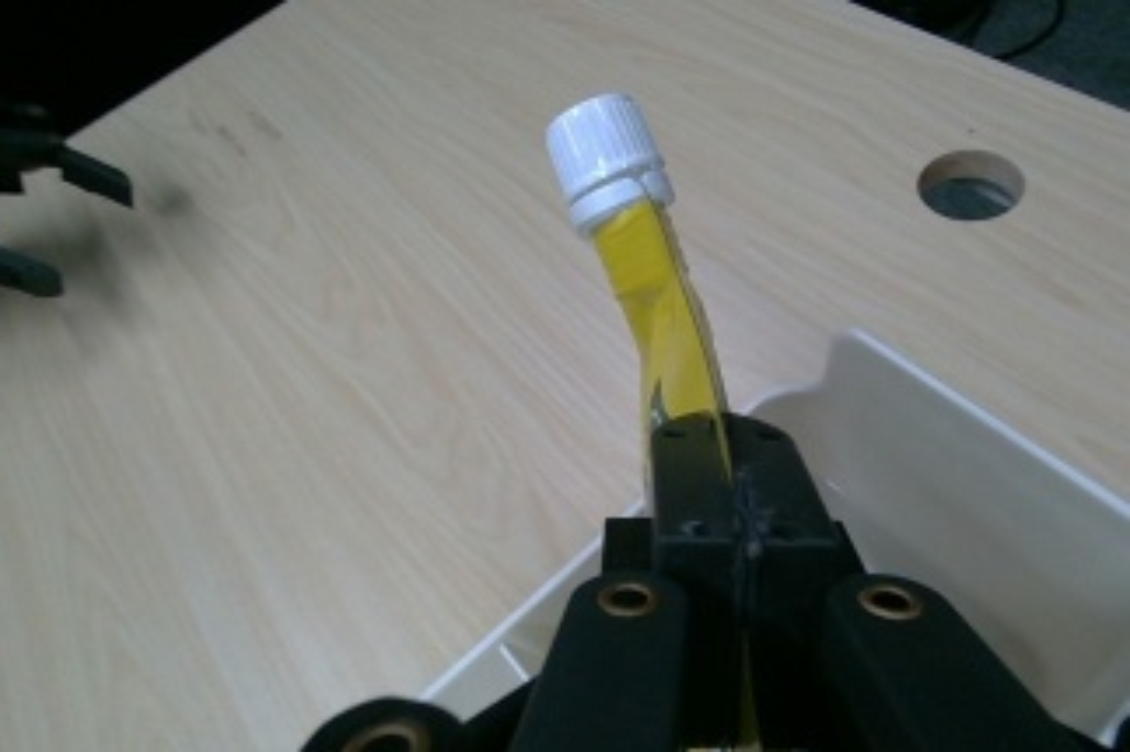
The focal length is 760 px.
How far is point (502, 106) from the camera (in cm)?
48.2
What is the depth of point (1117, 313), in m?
0.320
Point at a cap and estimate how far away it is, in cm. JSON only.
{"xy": [599, 145], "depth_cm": 12.3}
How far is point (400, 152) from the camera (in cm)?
48.1
